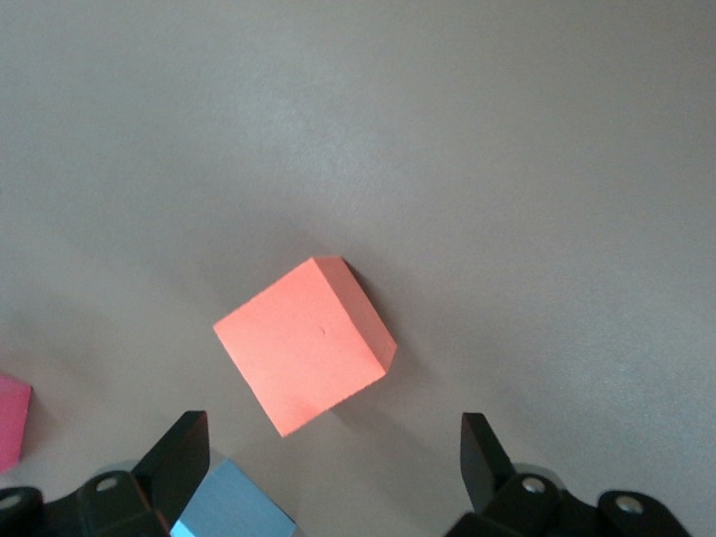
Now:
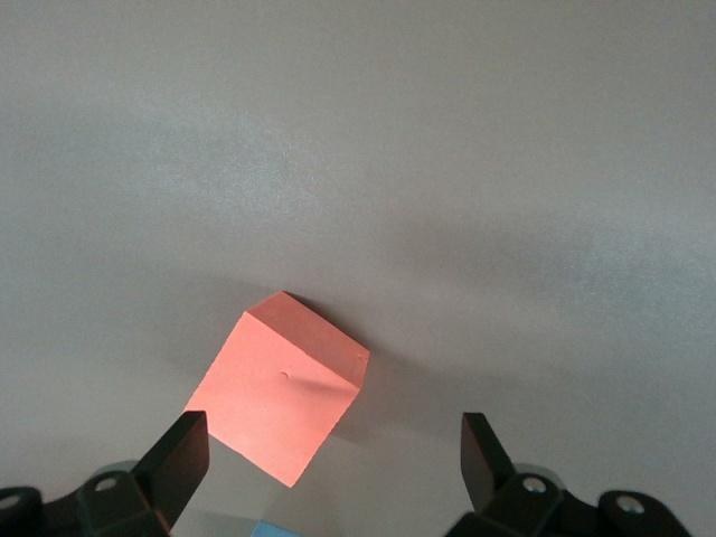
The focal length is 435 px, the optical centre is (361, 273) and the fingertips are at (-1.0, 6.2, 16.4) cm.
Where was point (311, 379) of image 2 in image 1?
[345, 345]
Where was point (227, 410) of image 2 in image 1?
[255, 340]
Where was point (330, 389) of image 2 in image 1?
[358, 362]
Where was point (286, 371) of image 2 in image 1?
[325, 328]
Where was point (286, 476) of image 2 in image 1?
[282, 423]
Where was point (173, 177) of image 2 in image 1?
[286, 113]
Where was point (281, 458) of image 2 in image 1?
[285, 405]
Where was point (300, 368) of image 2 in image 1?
[339, 331]
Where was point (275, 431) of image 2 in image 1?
[291, 378]
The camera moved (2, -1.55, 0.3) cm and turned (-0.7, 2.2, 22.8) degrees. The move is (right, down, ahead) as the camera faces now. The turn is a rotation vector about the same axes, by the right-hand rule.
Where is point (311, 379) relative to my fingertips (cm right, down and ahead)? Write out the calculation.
Same point in image 1: (345, 345)
Lens distortion: small
Without the rotation = (345, 345) rotated by (0.7, -2.2, -22.8) degrees = (357, 344)
Parallax in x = 357 − 311 = 46 px
Pixels from centre = 357 − 361 = -4 px
Depth = (focal length × move right − pixels from centre × move ahead) / parallax = (435 × 2 − (-4) × 0.3) / 46 = (870 − (-1.2)) / 46 = 871.2 / 46 = 18.9 cm
Right of the camera = (x − centre x) × depth / focal length = (311 − 361) × 18.9 / 435 = -2.2 cm
Down from the camera = (y − centre y) × depth / focal length = (379 − 273) × 18.9 / 435 = 4.6 cm
Offset = (right, down, depth) − fingertips = (-2.2, 4.6, 18.9) − (-1.0, 6.2, 16.4) = (-1.2, -1.6, 2.5) cm
Between the fingers? no
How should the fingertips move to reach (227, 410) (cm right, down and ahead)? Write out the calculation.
Same point in image 1: (255, 340)
Lens distortion: small
Without the rotation = (255, 340) rotated by (0.7, -2.2, -22.8) degrees = (271, 375)
Parallax in x = 271 − 227 = 44 px
Pixels from centre = 271 − 361 = -90 px
Depth = (focal length × move right − pixels from centre × move ahead) / parallax = (435 × 2 − (-90) × 0.3) / 44 = (870 − (-27)) / 44 = 897 / 44 = 20.4 cm
Right of the camera = (x − centre x) × depth / focal length = (227 − 361) × 20.4 / 435 = -6.3 cm
Down from the camera = (y − centre y) × depth / focal length = (410 − 273) × 20.4 / 435 = 6.4 cm
Offset = (right, down, depth) − fingertips = (-6.3, 6.4, 20.4) − (-1.0, 6.2, 16.4) = (-5.3, 0.2, 4.0) cm
Between the fingers? no
